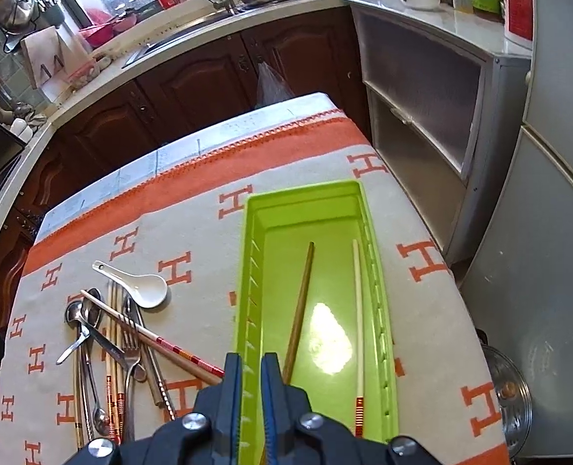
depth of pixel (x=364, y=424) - 19 centimeters
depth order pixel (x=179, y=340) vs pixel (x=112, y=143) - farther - pixel (x=112, y=143)
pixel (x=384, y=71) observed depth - 80 centimeters
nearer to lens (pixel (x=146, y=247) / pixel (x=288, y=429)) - pixel (x=288, y=429)
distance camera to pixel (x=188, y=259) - 34 centimeters
